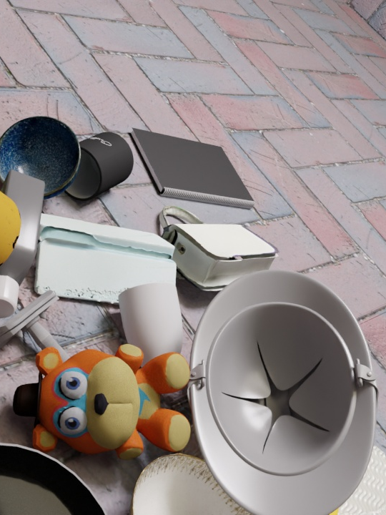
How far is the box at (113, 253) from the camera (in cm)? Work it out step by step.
Edge pixels: (36, 255), (176, 277)
Physical span ≈ 18.1 cm
Span in the image = √((176 - 36)² + (277 - 255)²) = 142 px
Focal length ≈ 660 px
Distance = focal length × physical span / span in the image = 660 × 18.1 / 142 = 84.1 cm
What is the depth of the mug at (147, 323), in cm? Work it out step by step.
Edge pixels: (143, 284), (155, 357)
Physical span ≈ 8.9 cm
Span in the image = √((155 - 143)² + (357 - 284)²) = 74 px
Distance = focal length × physical span / span in the image = 660 × 8.9 / 74 = 79.4 cm
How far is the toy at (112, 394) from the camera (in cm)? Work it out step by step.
Edge pixels: (16, 389), (186, 385)
Physical span ≈ 16.9 cm
Span in the image = √((186 - 16)² + (389 - 385)²) = 170 px
Distance = focal length × physical span / span in the image = 660 × 16.9 / 170 = 65.6 cm
